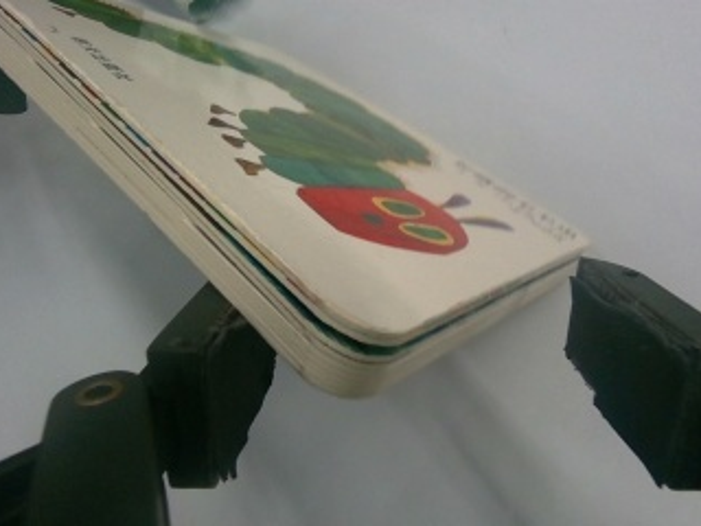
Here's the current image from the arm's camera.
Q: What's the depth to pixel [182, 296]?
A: The camera is 189 millimetres from pixel [182, 296].
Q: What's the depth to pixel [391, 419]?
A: The camera is 151 millimetres from pixel [391, 419].
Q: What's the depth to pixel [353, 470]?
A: The camera is 146 millimetres from pixel [353, 470].
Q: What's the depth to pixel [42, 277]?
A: The camera is 207 millimetres from pixel [42, 277].
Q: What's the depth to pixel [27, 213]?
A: The camera is 228 millimetres from pixel [27, 213].
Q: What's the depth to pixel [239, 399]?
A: The camera is 78 millimetres from pixel [239, 399].
